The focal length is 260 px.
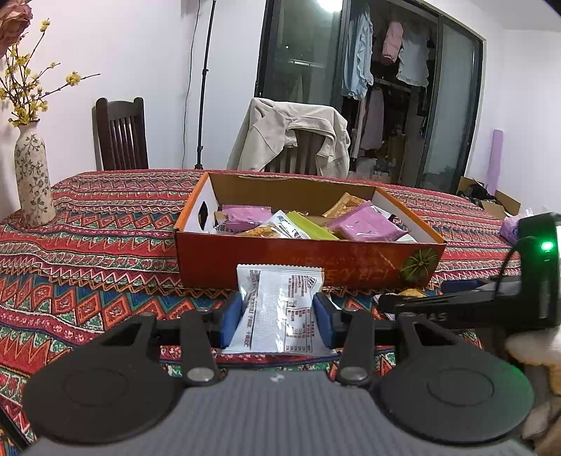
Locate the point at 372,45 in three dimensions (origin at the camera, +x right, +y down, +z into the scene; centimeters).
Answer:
(103.5, -206.2, 219.1)

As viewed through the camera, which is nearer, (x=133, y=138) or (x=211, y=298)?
(x=211, y=298)

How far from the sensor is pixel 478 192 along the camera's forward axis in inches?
87.17

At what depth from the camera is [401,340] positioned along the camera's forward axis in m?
0.080

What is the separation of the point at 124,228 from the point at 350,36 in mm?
2883

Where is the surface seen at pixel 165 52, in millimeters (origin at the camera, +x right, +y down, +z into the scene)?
(-631, -1019, 1115)

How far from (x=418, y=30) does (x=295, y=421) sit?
359.4 centimetres

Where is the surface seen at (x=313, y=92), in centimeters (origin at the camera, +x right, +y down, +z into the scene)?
(29.4, -118.0, 195.6)

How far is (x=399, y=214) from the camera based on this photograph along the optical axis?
1.337ft

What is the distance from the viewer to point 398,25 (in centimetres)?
193.7

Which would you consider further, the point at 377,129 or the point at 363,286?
the point at 377,129

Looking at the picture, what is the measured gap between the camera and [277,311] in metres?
0.137

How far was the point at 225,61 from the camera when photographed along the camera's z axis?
155.2 cm

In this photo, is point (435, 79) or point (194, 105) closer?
point (194, 105)

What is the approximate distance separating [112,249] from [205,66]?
169.0 cm

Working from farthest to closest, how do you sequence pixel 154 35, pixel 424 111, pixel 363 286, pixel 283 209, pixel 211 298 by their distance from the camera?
pixel 424 111, pixel 154 35, pixel 283 209, pixel 363 286, pixel 211 298

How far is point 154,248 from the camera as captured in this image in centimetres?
33.9

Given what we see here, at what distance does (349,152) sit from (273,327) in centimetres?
343.8

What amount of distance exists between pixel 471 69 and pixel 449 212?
2.586 m

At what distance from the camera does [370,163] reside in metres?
3.727

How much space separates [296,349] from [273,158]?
119.5cm

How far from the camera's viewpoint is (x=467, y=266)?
385mm

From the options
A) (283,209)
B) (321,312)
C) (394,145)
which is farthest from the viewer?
(394,145)
